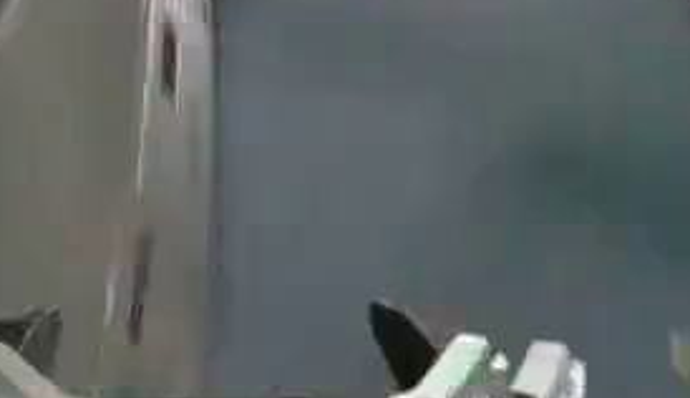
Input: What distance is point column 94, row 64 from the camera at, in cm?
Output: 55.1 centimeters
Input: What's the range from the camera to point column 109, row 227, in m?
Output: 0.535 meters
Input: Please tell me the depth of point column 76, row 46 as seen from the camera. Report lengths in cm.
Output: 53.0 centimeters
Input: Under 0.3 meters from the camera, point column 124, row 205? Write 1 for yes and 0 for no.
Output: 0
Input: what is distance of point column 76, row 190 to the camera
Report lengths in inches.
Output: 19.9 inches
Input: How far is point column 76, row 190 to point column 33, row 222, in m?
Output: 0.054 meters
